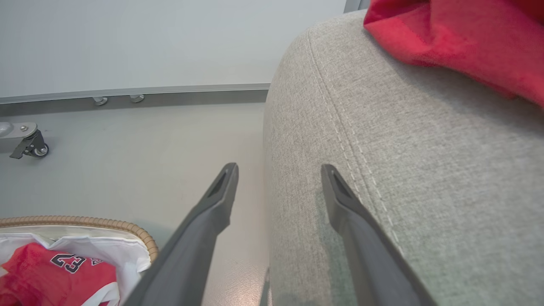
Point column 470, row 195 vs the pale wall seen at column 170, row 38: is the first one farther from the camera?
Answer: no
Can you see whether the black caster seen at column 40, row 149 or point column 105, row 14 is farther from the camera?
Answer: black caster seen at column 40, row 149
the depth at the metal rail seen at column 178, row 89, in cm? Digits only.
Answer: 56.3
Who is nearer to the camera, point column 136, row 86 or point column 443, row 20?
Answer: point column 443, row 20
